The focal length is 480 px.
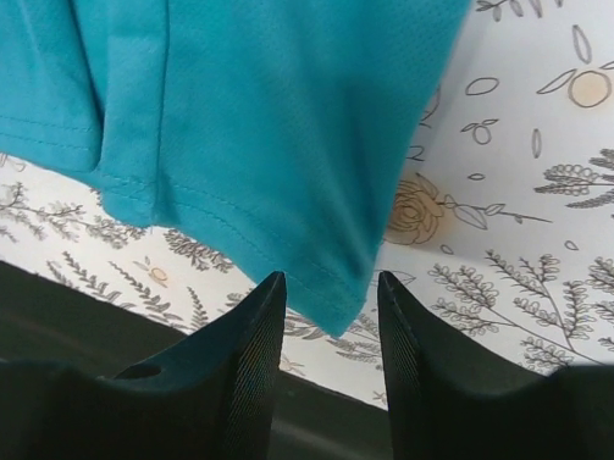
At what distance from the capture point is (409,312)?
0.106m

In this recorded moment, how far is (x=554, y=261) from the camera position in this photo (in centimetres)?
14.5

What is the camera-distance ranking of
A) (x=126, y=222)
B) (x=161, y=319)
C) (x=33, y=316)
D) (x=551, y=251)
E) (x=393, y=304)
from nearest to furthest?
(x=393, y=304) < (x=551, y=251) < (x=126, y=222) < (x=161, y=319) < (x=33, y=316)

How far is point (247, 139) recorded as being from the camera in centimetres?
15.1

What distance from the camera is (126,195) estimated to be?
0.557 feet

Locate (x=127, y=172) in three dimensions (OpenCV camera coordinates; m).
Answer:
(-0.060, -0.019, 0.165)

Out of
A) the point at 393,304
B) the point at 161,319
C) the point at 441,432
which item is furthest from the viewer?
the point at 161,319

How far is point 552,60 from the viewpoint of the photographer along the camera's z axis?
0.111 metres

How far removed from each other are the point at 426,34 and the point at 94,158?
12.1cm

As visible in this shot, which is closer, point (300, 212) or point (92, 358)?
point (300, 212)

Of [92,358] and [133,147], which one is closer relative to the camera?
[133,147]

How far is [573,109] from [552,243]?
0.142ft

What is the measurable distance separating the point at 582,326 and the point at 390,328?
8.7 cm

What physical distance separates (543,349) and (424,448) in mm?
121

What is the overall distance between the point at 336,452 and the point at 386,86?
21.6 centimetres

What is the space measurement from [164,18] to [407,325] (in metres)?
0.109

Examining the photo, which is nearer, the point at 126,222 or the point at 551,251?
the point at 551,251

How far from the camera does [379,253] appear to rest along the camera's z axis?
0.170 metres

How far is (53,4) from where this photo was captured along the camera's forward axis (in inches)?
5.83

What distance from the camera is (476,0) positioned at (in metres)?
0.110

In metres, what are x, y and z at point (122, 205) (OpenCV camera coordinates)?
(-0.065, -0.009, 0.173)

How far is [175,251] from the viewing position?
212 mm

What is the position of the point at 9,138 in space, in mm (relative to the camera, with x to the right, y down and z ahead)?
(-112, -35, 185)
